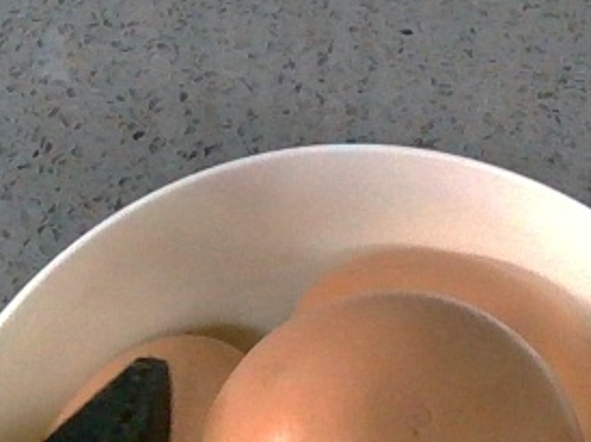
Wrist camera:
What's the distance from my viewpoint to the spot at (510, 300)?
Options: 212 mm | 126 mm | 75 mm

126 mm

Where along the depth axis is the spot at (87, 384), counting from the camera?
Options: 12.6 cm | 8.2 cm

12.6 cm

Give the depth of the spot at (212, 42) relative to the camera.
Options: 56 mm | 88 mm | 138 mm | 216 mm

216 mm

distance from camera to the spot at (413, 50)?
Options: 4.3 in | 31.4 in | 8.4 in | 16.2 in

8.4 in

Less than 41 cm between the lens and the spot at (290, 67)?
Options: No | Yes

Yes

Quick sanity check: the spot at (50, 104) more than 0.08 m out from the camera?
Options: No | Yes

Yes

